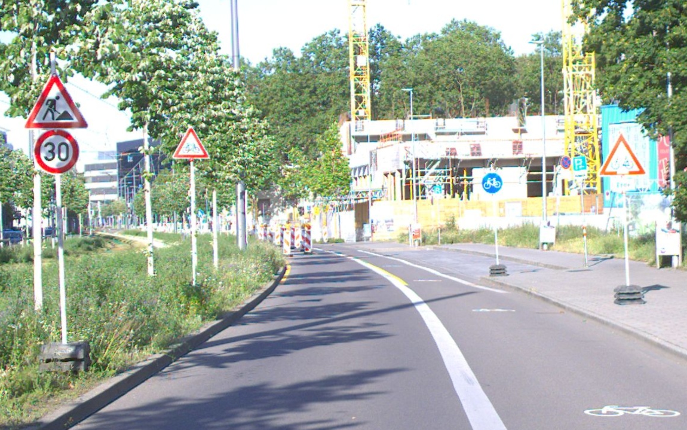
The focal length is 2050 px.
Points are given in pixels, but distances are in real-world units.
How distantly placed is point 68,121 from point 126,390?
2.66 metres

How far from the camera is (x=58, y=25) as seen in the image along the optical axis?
76.3 feet

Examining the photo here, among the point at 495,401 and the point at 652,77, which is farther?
the point at 652,77

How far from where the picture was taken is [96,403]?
640 inches

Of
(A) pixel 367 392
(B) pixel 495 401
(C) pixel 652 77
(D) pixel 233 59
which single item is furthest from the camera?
(C) pixel 652 77

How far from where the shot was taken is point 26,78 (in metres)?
23.2

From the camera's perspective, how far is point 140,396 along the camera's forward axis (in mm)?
18149

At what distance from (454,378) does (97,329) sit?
4.06 m

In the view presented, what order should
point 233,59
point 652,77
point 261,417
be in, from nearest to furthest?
1. point 261,417
2. point 233,59
3. point 652,77

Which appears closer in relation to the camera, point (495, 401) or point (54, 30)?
point (495, 401)

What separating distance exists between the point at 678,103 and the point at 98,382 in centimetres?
3724

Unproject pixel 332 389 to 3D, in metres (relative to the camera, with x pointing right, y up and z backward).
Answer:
(-0.11, -1.62, -19.20)

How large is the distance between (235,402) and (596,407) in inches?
122

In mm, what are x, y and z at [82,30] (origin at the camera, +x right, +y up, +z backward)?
(-3017, 2106, -23744)

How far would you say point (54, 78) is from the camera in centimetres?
2318

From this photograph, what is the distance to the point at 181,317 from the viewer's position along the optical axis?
25.0 m

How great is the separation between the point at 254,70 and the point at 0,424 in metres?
30.1

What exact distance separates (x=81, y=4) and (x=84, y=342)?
4484 millimetres

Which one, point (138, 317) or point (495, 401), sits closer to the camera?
point (495, 401)

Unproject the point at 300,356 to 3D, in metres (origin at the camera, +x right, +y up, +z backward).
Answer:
(-0.50, -1.62, -23.68)

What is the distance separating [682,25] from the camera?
52.7m

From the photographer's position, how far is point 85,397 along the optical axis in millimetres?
17007

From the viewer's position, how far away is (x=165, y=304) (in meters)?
25.6
